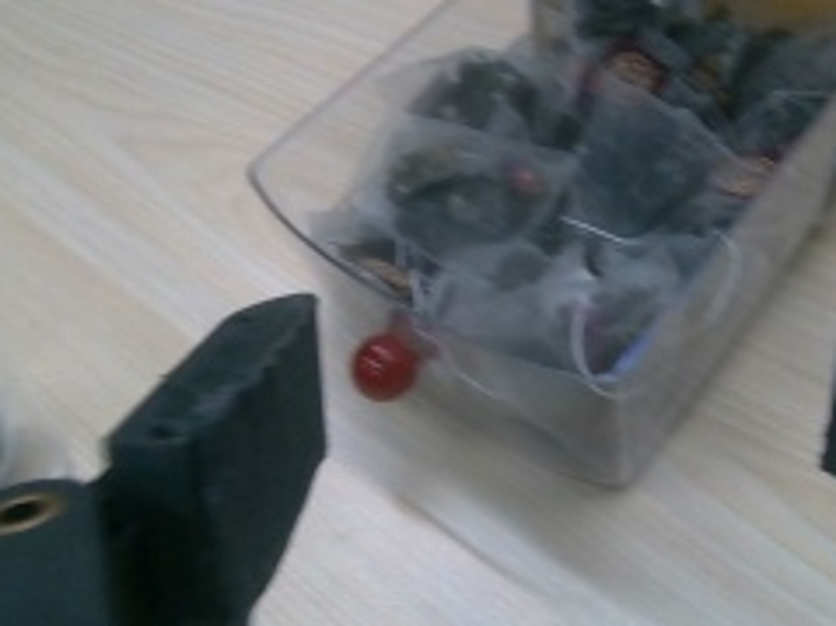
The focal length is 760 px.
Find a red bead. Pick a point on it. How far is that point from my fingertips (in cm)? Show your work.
Where the fingertips would meet: pixel (566, 330), depth ~ 11.2 cm
Red bead: pixel (386, 361), depth ~ 18.9 cm
Forward = object depth - fingertip depth = 18.9 - 11.2 = 7.7 cm
Right of the fingertips ~ -3.8 cm
Down from the fingertips ~ 1.2 cm
Total distance = sqrt(forward**2 + right**2 + down**2) = sqrt(7.7**2 + (-3.8)**2 + 1.2**2) = 8.7 cm
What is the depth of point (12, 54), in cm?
38.8
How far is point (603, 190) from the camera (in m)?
0.22
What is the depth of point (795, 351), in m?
0.23
